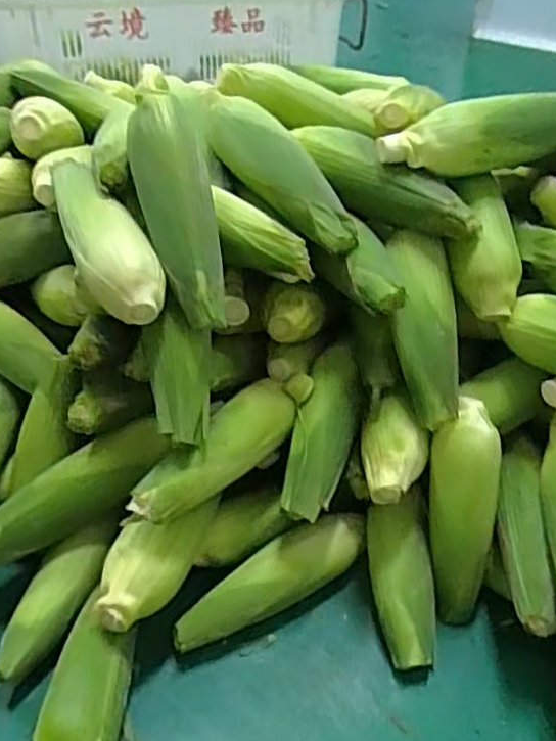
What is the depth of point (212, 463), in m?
0.610
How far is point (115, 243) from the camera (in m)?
0.591
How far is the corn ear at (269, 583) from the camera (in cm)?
66.8
